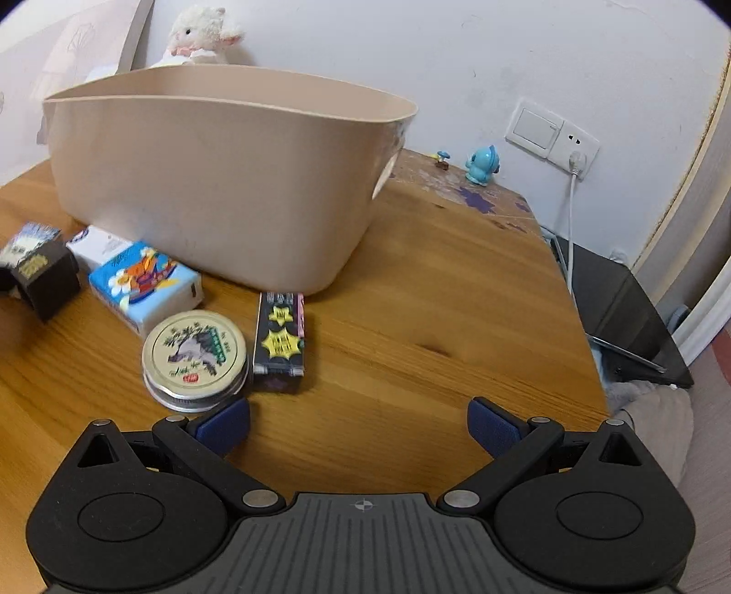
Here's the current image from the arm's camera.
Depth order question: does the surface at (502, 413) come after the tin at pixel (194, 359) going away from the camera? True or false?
false

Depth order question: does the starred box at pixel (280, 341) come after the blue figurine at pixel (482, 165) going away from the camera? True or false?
false

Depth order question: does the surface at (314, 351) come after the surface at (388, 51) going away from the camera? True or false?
false

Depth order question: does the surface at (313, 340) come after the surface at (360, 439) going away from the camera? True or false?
true

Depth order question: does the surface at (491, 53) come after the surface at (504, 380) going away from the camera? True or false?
true

